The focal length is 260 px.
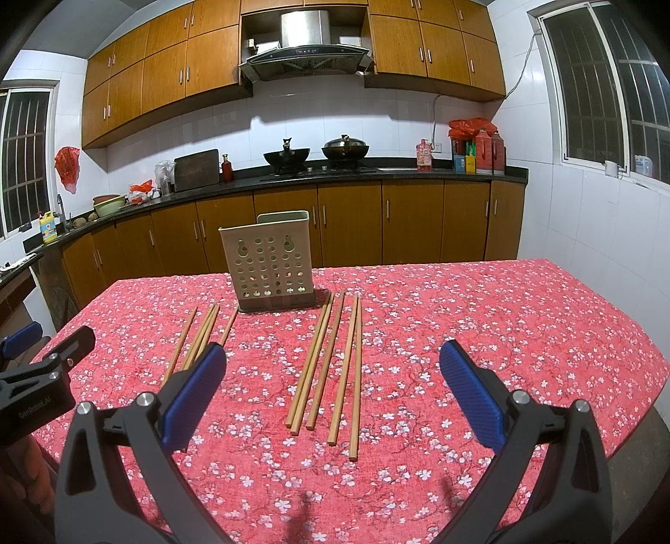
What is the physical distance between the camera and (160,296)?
45.4cm

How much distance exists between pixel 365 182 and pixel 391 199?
190 mm

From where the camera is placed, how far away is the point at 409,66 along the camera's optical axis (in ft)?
4.221

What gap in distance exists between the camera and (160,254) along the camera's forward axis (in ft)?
4.866

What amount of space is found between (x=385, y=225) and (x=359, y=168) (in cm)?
52.0

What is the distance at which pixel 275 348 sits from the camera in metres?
0.318

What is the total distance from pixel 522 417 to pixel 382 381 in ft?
0.727

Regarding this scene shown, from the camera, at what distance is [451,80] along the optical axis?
1.323 metres

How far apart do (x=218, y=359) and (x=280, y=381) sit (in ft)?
0.622

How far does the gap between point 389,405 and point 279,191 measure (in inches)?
54.00

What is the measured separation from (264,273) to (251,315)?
0.240 feet

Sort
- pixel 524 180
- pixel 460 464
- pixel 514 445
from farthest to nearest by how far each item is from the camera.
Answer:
pixel 524 180 > pixel 460 464 > pixel 514 445

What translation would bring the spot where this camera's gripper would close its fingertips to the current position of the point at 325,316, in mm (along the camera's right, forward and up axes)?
(-14, 249, -27)

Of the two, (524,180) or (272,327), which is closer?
(272,327)

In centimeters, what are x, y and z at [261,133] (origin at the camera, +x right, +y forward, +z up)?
(-56.4, 173.8, 108.9)

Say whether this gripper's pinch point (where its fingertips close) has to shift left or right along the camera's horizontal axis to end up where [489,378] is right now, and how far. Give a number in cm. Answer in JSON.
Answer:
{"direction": "right", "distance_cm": 5.4}

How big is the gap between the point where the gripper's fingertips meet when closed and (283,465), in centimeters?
14.2

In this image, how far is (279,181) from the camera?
137.9cm

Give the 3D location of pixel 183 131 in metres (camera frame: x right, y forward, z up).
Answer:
(-1.265, 1.648, 1.188)

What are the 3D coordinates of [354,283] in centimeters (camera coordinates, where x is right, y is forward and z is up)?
(3.9, 47.8, -1.9)

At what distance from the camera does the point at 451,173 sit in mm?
1497

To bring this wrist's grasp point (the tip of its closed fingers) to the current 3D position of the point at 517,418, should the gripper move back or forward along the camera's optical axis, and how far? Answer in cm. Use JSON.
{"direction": "back", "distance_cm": 7.7}

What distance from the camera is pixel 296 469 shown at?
169 mm

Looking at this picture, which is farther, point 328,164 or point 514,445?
point 328,164

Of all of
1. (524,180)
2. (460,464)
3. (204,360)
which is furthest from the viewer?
(524,180)

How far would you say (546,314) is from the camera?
1.067ft

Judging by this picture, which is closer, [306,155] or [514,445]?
[514,445]
